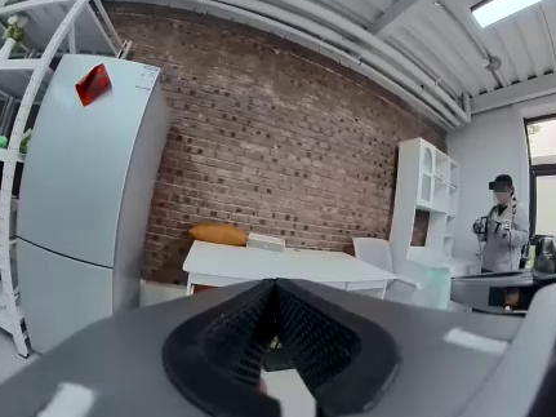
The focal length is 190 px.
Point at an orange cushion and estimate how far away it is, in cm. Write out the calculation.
Location: (218, 233)
Opposite edges: (191, 229), (246, 237)
Span in the image = √((246 − 191)² + (237 − 229)²) = 56 px
Physical span ≈ 34.6 cm
Depth = focal length × physical span / span in the image = 190 × 34.6 / 56 = 117.4 cm
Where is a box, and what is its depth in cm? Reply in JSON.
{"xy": [263, 242], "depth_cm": 124.6}
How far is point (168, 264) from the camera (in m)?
1.22
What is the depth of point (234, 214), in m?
1.39
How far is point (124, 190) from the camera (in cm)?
65.4
